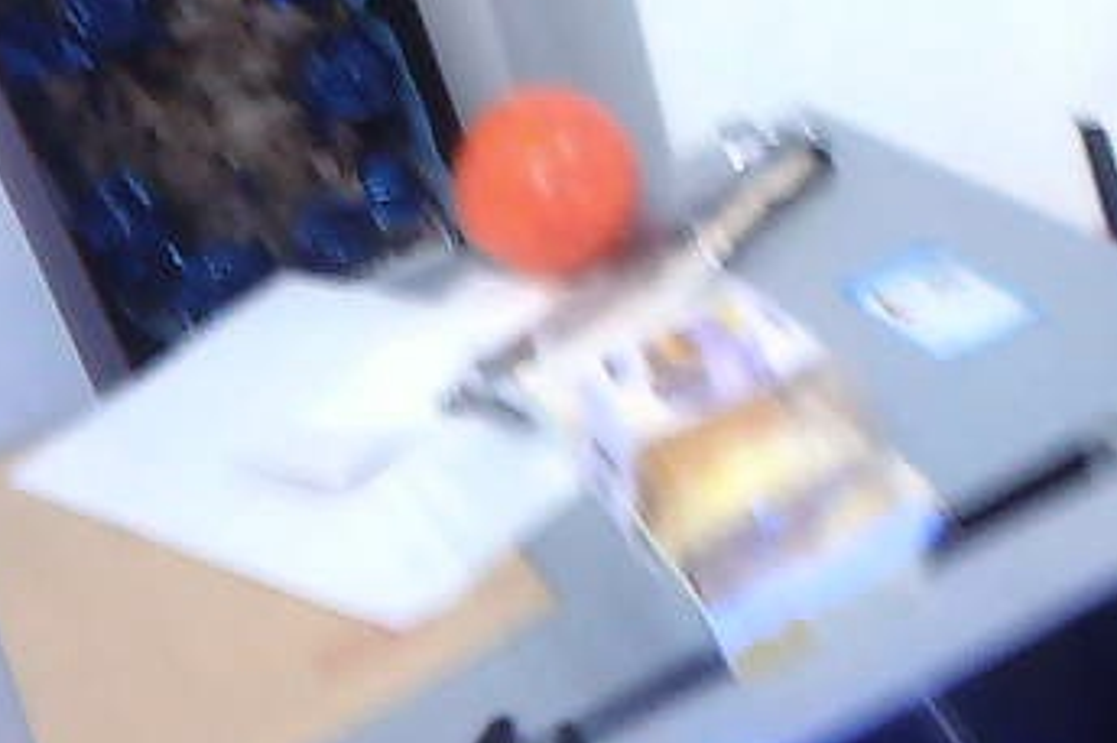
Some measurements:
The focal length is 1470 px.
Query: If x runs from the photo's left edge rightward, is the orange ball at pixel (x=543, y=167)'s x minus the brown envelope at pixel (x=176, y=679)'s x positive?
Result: Yes
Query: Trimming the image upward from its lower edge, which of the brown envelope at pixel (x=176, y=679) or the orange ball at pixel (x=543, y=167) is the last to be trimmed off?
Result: The orange ball
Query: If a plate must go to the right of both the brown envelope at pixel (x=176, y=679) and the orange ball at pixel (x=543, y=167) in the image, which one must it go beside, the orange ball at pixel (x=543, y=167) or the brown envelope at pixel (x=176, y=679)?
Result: The orange ball
